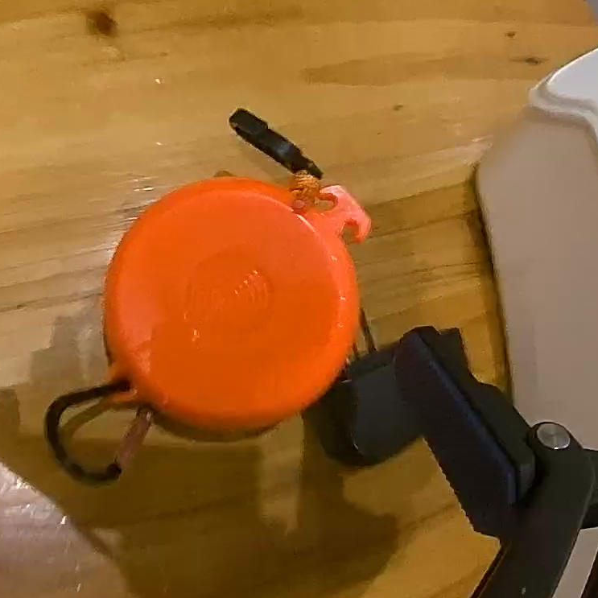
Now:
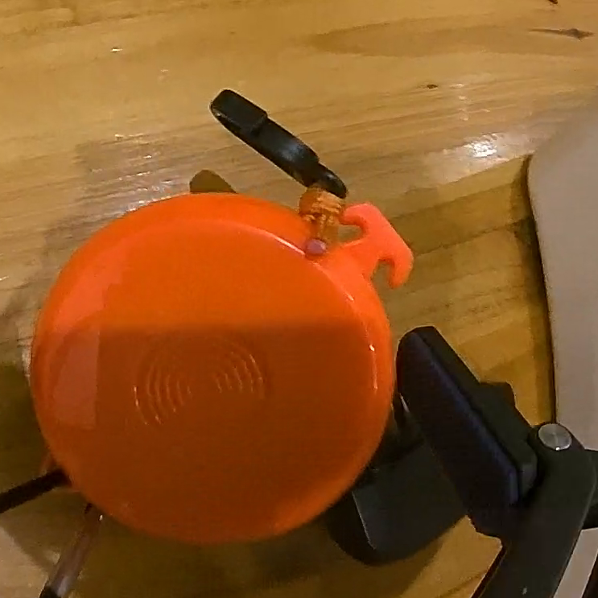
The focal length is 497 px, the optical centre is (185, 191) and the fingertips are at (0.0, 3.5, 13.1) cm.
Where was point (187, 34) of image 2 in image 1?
[210, 68]
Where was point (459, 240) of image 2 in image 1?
[417, 225]
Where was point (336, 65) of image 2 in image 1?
[325, 92]
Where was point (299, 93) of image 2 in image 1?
[296, 113]
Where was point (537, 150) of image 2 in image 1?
[483, 157]
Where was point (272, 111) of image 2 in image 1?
[273, 124]
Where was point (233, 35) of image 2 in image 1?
[245, 70]
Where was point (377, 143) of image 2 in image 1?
[354, 152]
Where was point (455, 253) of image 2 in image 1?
[414, 235]
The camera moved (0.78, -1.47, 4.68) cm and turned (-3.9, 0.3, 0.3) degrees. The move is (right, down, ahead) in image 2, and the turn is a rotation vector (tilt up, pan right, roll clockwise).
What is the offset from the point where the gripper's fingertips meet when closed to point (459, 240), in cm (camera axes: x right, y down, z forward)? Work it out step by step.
In image 1: (417, 225)
Lens distortion: noticeable, but triangulation still works here
Corrected for the turn = (417, 225) rotated by (3.9, -0.3, -0.3) degrees = (413, 190)
Parallax in y = 190 - 240 = -50 px
Pixels from centre = 190 - 191 = -1 px
Depth = (focal length · move down - pixels from centre · move ahead) / parallax = (497 · (-1.47) - (-1) · 4.68) / (-50) = (-730.59 - (-4.68)) / (-50) = -725.91 / (-50) = 14.5 cm
Right of the camera ≈ 9.0 cm
Down from the camera ≈ 1.6 cm
Offset = (right, down, depth) - fingertips = (9.0, 1.6, 14.5) - (0.0, 3.5, 13.1) = (9.0, -1.9, 1.4) cm
Is that point where the fingertips would close? no
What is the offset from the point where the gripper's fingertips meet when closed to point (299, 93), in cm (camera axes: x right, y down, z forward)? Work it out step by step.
In image 1: (296, 113)
Lens distortion: too large to triangulate
Estimated depth ≈ 15.3 cm
Right of the camera = (x - centre x) · depth / focal length = (299 - 185) · 15.3 / 497 = 3.5 cm
Down from the camera = (y - centre y) · depth / focal length = (93 - 191) · 15.3 / 497 = -3.0 cm
Offset = (right, down, depth) - fingertips = (3.5, -3.0, 15.3) - (0.0, 3.5, 13.1) = (3.5, -6.5, 2.2) cm
Is that point where the fingertips would close? no
